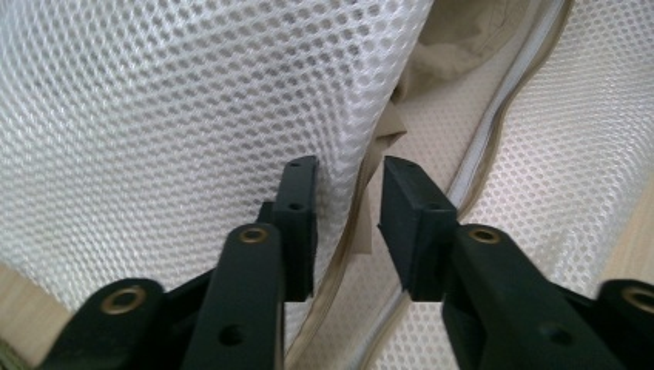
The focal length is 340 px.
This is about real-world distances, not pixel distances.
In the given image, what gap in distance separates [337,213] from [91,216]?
0.114 metres

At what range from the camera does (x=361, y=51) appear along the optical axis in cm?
10.3

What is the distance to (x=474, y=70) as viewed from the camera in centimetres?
19.1

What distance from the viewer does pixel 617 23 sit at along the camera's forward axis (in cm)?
18.6

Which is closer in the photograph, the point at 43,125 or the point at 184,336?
the point at 184,336

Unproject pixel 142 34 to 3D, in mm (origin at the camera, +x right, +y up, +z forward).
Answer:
(-68, 55, 122)

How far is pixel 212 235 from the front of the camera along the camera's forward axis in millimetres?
134

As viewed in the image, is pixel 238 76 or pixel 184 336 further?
pixel 238 76

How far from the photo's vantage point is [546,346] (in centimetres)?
4.8

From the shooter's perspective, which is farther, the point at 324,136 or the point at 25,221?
the point at 25,221

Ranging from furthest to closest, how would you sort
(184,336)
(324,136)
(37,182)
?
(37,182) > (324,136) > (184,336)

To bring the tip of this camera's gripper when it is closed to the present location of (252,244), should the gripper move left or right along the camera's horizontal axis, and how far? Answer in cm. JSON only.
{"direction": "left", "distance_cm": 2.7}

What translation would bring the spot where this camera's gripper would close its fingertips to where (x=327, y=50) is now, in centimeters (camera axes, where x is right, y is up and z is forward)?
(-1.0, 5.3, 0.3)

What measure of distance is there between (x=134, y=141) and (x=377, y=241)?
0.375 ft

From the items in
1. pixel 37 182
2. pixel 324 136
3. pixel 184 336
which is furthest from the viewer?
pixel 37 182

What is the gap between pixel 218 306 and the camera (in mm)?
57

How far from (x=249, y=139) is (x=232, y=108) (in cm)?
1.8

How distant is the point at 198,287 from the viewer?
0.072 metres

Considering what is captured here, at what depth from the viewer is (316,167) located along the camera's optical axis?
10.9 cm

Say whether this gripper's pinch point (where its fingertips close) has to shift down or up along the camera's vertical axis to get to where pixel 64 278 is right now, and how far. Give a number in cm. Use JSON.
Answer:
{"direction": "down", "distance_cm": 3.7}

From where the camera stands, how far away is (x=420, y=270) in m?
0.083

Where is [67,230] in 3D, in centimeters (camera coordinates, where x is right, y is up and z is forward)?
(-11.9, -2.1, 15.3)

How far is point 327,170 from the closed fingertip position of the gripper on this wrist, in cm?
1.5

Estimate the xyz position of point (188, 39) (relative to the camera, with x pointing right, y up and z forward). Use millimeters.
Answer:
(-50, 53, 120)

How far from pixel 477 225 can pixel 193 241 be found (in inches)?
4.25

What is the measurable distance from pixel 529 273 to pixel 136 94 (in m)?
0.141

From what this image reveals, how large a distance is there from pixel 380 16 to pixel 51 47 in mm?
128
